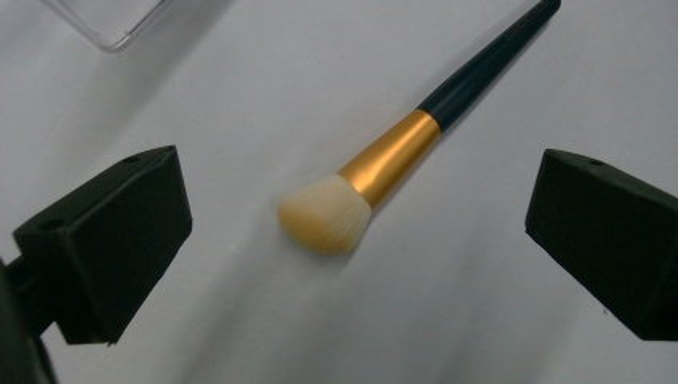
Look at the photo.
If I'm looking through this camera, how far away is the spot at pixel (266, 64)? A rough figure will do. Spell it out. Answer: Sixteen centimetres.
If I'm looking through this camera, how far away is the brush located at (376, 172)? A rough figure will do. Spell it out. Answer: Fifteen centimetres.
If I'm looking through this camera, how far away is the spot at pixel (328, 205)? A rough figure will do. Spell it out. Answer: Fourteen centimetres.
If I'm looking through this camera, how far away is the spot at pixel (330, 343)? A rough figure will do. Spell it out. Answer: Fifteen centimetres.
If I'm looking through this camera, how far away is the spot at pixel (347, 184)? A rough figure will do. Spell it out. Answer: Fourteen centimetres.
